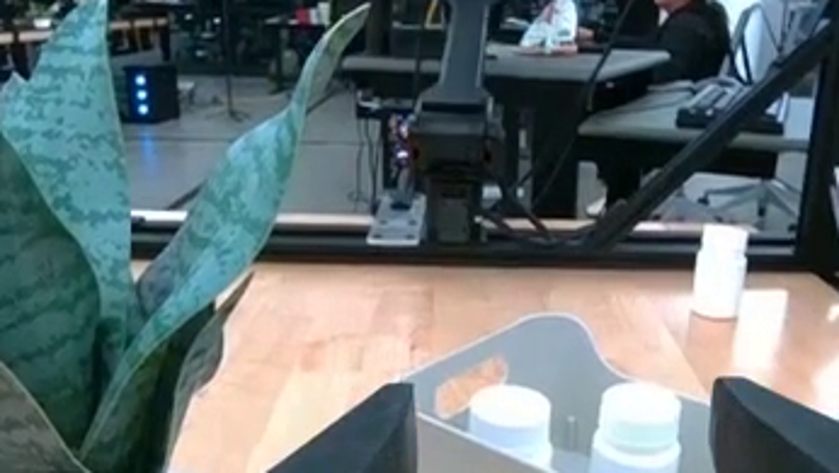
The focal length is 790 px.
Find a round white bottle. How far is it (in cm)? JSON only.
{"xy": [634, 464], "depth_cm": 35.2}
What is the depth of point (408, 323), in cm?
63.7
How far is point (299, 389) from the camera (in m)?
0.522
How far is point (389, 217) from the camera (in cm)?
85.3
